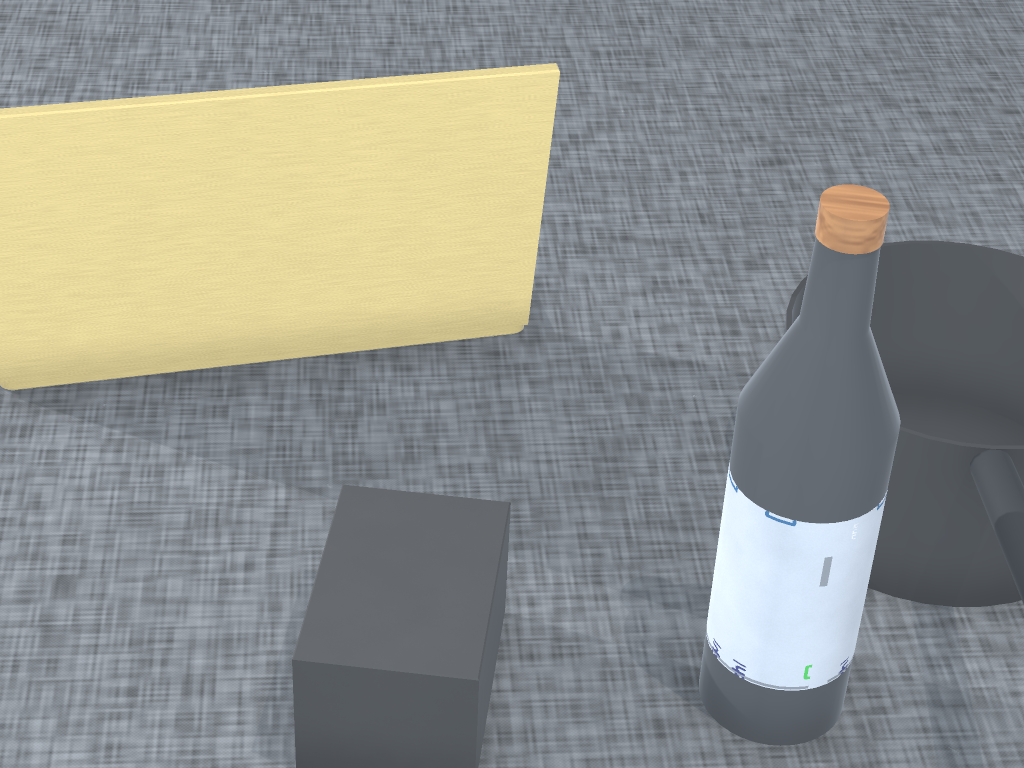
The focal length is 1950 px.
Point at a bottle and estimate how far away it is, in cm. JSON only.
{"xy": [804, 497], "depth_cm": 89.7}
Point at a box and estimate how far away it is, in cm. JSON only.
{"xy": [401, 632], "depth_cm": 93.8}
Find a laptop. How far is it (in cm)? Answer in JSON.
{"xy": [269, 222], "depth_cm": 115.2}
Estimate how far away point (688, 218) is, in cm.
139.8
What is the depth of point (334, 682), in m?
0.93
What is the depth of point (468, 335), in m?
1.26
